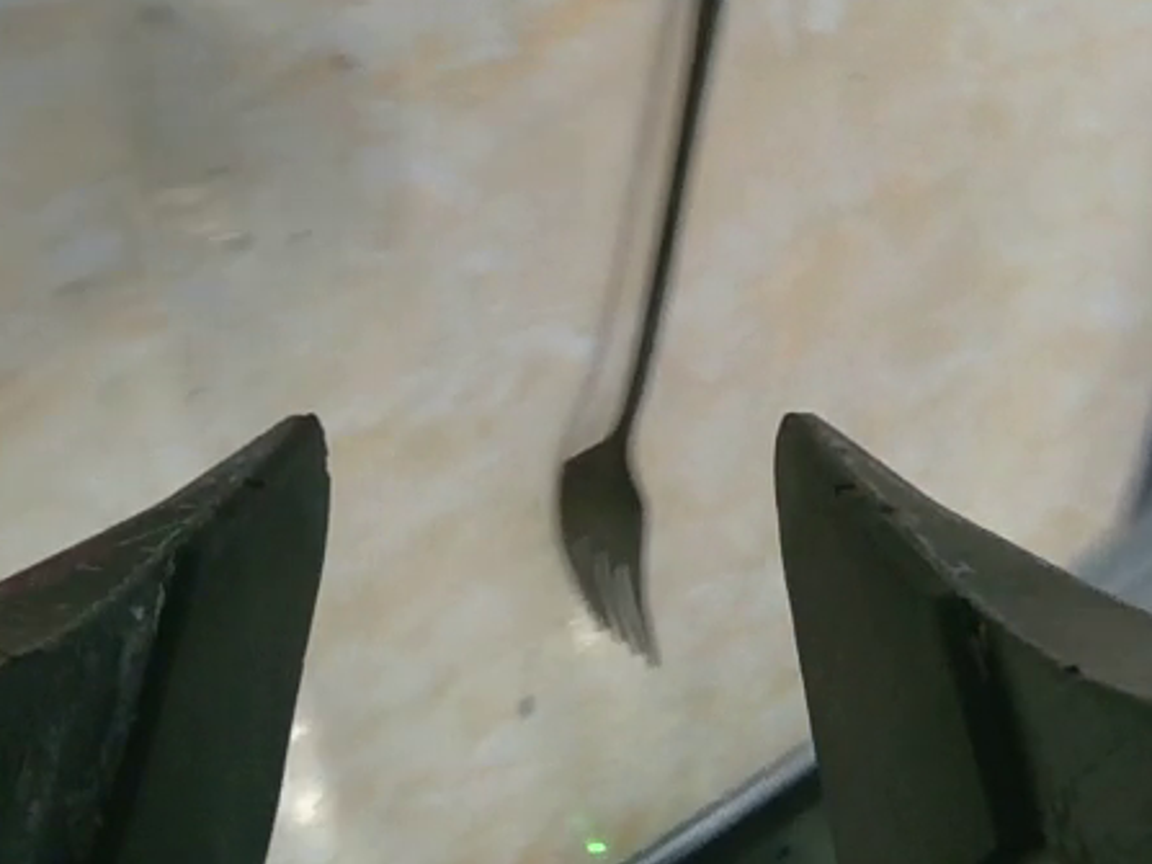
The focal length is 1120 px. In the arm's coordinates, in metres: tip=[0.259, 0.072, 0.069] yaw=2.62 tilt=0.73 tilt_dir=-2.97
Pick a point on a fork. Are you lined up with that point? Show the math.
Fork: pixel (599, 491)
Going straight down, the gripper lands at: (367, 282)
Gap right in the picture: about 0.052 m
Gap up in the picture: about -0.066 m
Picture right, in the arm's axes = (cos(yaw), sin(yaw)) = (cos(2.62), sin(2.62)) = (-0.867, 0.498)
Picture up, in the arm's axes = (-sin(yaw), cos(yaw)) = (-0.498, -0.867)
Move = gap right * picture right + gap up * picture up = 0.052 * (-0.867, 0.498) + (-0.066) * (-0.498, -0.867) = (-0.012, 0.083) m
New position = tip + move = (0.259, 0.072) + (-0.012, 0.083) = (0.247, 0.155) m
Length of the move = sqrt((-0.012)^2 + 0.083^2) = 0.084 m
Lined up (within 0.02 m)? 0.084 >= 0.02, so no
